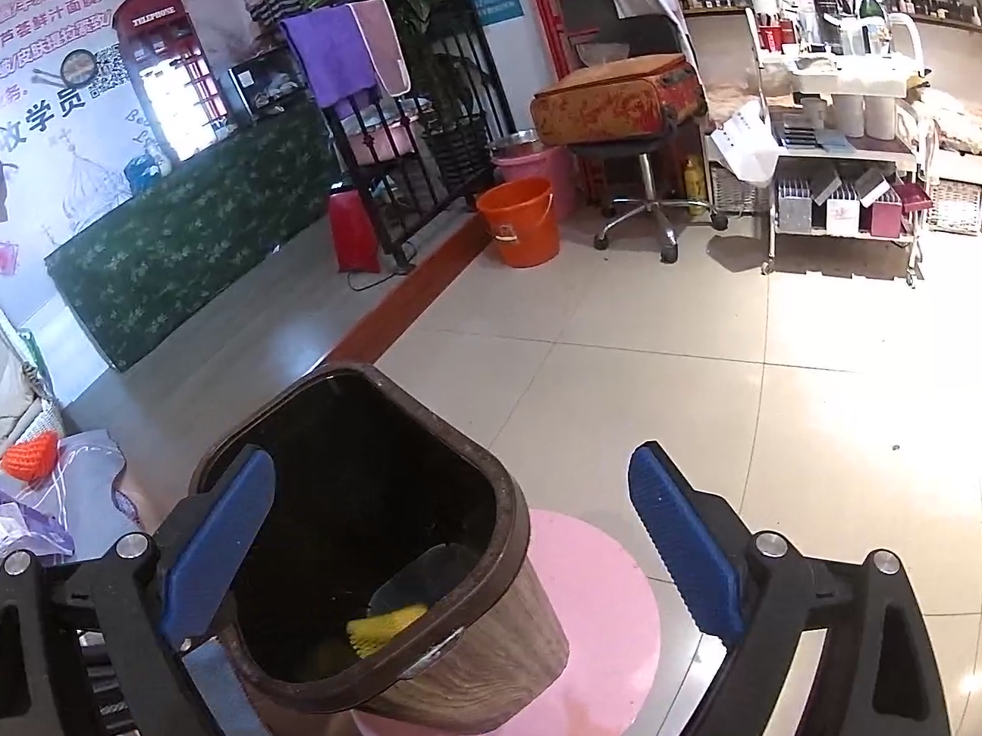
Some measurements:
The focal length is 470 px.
Can you estimate how far the swivel stool at (645,170) is from the green-draped counter at (187,242) in meters?

2.18 m

Can you estimate how far the bin at (491,652) is from the pink round stool at (612,599) in meters?

0.24 m

Tell me the width of the orange bucket at (521,220) in the real world. (in meters)

0.25 m

Depth-wise, the swivel stool at (645,170) or the green-draped counter at (187,242): which comes first?

the swivel stool

